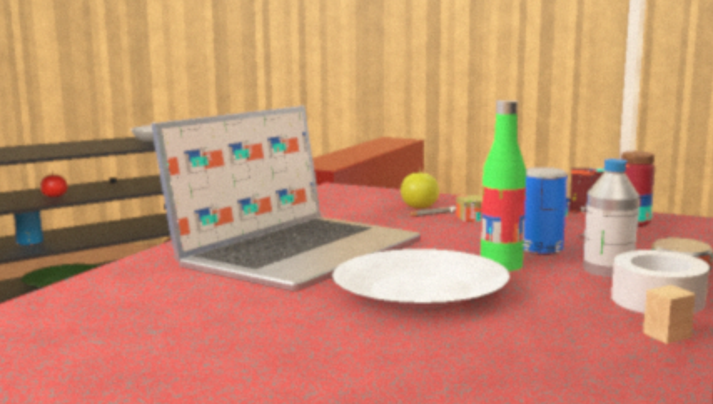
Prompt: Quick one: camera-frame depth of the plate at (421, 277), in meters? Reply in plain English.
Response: Depth: 1.079 m.

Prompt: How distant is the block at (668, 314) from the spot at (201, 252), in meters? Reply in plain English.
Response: Around 0.644 m, point to point.

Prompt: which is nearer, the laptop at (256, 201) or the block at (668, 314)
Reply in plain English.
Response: Should be the block.

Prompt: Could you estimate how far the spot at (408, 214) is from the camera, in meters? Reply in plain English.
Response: The spot at (408, 214) sits about 1.426 m away.

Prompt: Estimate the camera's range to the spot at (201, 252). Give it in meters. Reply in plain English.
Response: Roughly 1.183 m from the viewpoint.

